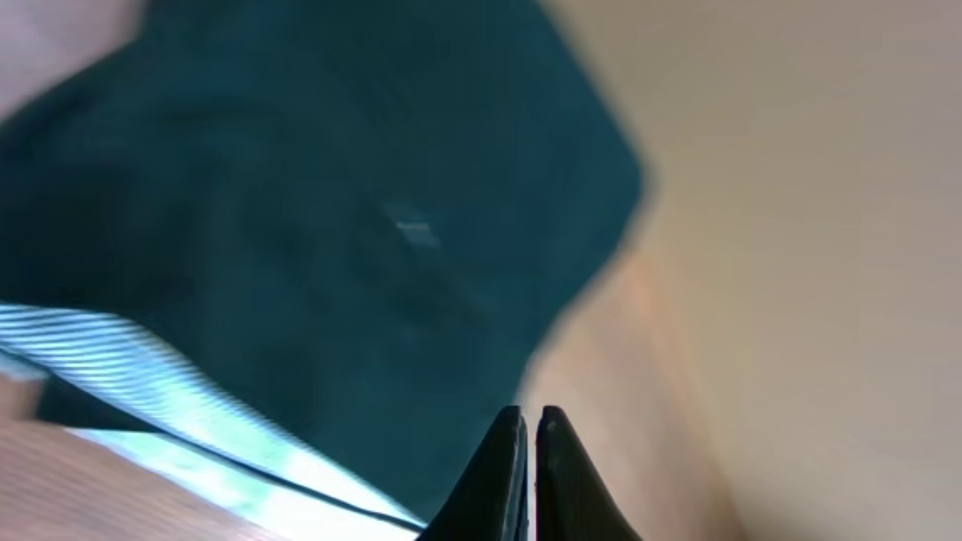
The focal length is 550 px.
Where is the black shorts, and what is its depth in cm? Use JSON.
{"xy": [335, 220], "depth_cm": 24.5}
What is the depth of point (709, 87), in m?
0.352
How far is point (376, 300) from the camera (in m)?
0.264
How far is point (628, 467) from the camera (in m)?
0.590
